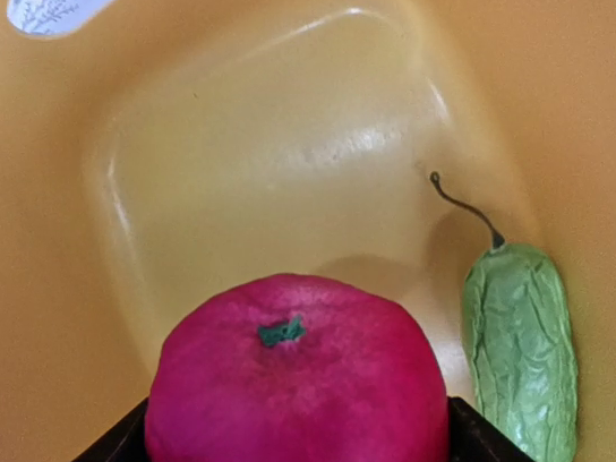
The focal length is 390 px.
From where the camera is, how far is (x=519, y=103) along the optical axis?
0.349 feet

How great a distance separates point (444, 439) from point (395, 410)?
19 mm

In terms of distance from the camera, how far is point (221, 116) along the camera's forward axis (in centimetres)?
15.8

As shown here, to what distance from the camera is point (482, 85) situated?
4.94 inches

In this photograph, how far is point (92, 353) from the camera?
0.476ft

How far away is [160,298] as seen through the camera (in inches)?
6.98

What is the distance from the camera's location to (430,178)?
140 millimetres

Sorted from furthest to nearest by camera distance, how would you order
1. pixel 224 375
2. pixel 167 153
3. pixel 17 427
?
pixel 167 153
pixel 17 427
pixel 224 375

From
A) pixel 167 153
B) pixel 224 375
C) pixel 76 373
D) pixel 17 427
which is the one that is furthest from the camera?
pixel 167 153

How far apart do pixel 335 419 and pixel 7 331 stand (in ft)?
0.42

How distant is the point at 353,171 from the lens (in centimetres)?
14.8

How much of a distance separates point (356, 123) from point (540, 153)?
70 mm

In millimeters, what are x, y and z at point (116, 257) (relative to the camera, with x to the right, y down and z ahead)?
(-94, 13, 174)

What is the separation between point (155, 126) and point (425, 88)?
120mm

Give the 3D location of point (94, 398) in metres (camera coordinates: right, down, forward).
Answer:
(-0.090, 0.071, 0.136)

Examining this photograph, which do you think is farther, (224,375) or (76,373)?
(76,373)

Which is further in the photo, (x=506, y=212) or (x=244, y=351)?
(x=506, y=212)

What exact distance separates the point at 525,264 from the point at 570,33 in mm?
73

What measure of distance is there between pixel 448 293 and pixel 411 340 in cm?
7.5

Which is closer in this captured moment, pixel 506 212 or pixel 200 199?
pixel 506 212

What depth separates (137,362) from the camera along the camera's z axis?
0.17 metres

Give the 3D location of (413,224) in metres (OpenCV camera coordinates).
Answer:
(0.041, -0.002, 0.145)

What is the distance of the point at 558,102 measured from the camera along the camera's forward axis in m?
0.09
